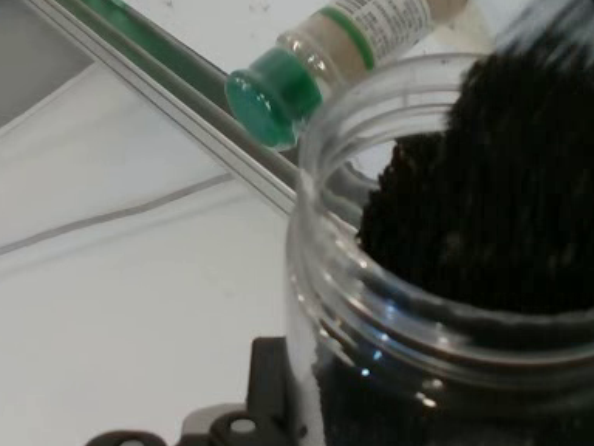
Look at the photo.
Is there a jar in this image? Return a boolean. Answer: true
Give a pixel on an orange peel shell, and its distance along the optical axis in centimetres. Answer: I can't spot any orange peel shell.
